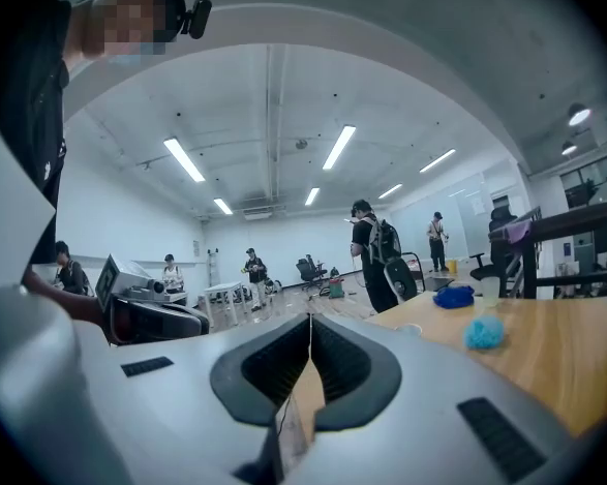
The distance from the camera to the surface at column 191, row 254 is 4541 millimeters.
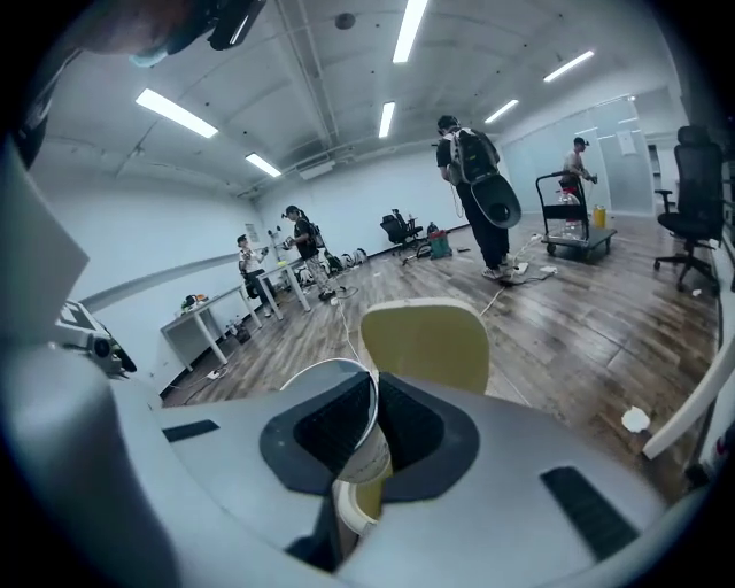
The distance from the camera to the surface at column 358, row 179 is 4495 millimeters.
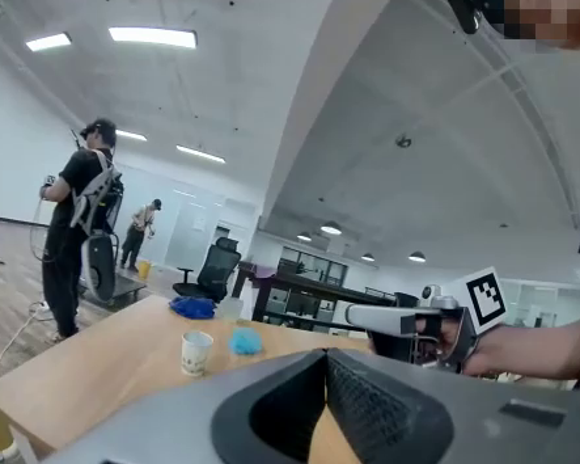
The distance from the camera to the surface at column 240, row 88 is 3220 millimeters.
